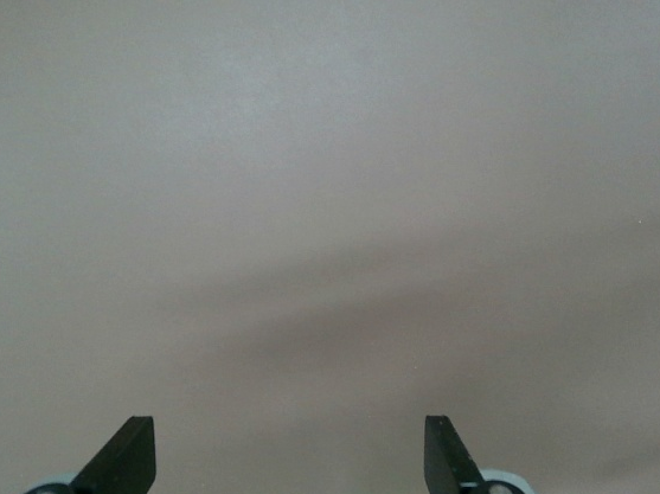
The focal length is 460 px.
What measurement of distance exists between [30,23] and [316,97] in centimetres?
33.1

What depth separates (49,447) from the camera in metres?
0.598

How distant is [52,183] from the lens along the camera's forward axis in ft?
1.762

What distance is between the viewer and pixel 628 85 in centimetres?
56.7

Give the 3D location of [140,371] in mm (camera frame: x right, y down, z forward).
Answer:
(-247, 162, 588)

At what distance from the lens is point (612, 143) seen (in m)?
0.578

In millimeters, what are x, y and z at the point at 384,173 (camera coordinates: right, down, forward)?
(66, -90, 564)

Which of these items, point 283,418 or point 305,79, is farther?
point 283,418

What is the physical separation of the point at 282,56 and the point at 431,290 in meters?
0.341

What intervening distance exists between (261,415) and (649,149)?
606 millimetres

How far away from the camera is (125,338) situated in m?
0.579

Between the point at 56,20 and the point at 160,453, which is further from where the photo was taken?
the point at 160,453

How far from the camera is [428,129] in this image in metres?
0.559

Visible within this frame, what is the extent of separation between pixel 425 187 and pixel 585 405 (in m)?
0.387

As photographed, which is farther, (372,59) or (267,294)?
(267,294)

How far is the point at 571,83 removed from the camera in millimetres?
561

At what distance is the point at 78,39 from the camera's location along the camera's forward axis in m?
0.511

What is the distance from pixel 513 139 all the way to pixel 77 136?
523mm

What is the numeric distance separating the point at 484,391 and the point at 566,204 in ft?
0.889

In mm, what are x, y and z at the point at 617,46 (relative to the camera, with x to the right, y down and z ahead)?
(346, -241, 557)

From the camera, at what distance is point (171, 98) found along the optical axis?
53.0cm
